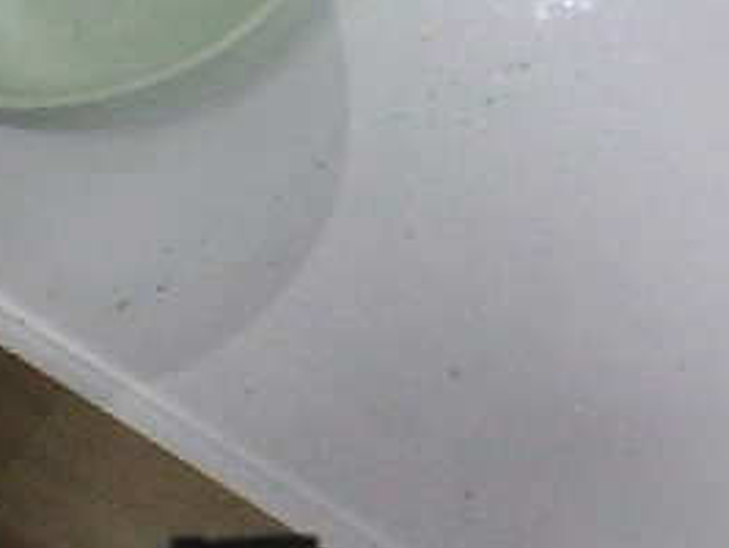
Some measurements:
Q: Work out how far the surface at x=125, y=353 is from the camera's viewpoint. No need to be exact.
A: The depth is 327 mm.
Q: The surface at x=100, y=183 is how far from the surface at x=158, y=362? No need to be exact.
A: roughly 47 mm
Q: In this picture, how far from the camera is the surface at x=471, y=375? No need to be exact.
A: 319 mm, roughly.
